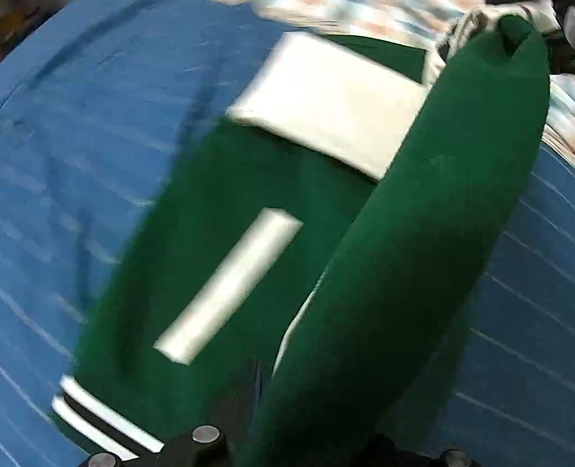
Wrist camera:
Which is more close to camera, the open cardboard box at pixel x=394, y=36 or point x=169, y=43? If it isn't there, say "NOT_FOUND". NOT_FOUND
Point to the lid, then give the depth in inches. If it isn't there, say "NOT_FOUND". NOT_FOUND
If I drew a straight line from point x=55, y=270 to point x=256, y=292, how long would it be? The distance is about 8.4 inches.
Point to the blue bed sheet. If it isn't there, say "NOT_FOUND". x=23, y=180
